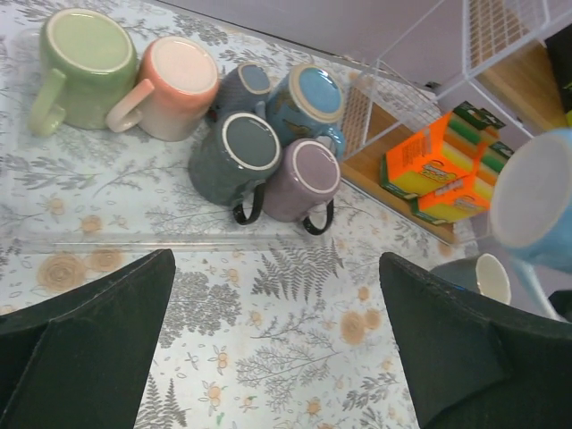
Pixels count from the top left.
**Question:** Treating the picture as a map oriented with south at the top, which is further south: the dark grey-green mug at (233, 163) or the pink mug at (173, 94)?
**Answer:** the pink mug

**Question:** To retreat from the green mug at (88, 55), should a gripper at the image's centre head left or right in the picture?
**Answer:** right

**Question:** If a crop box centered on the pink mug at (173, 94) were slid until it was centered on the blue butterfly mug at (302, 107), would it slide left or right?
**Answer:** right

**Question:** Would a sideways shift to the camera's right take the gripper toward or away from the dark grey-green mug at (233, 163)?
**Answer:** away from

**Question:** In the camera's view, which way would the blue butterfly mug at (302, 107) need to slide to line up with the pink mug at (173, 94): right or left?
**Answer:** left

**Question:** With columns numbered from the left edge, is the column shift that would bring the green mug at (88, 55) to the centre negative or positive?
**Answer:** positive

